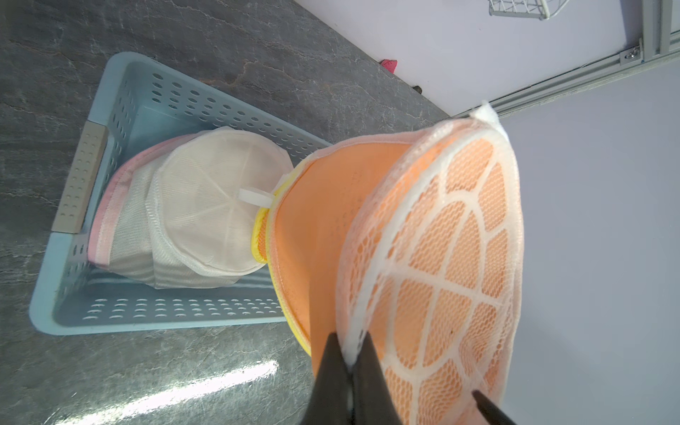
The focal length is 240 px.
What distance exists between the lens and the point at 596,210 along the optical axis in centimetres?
50.5

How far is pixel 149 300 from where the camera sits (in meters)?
0.239

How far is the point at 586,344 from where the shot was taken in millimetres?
493

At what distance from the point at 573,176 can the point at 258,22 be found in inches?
27.44

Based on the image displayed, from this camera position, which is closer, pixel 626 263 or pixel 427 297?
pixel 427 297

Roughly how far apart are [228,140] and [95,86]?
134 mm

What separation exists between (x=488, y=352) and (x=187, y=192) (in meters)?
0.293

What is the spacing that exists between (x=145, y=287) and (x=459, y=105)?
2.573 ft

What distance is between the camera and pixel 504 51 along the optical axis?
0.501 m

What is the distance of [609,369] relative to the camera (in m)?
0.466

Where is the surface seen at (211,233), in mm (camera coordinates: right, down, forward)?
(-147, 25, 267)

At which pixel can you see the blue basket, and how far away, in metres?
(111, 96), 0.189 metres

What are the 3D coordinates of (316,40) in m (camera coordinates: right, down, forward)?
(-0.047, -0.277, 0.418)

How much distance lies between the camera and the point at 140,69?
0.208 meters

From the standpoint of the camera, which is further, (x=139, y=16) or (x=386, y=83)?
(x=386, y=83)

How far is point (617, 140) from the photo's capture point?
49.4cm

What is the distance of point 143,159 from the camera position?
0.239 m

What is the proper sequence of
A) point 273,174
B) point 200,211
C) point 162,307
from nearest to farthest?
point 162,307 < point 200,211 < point 273,174
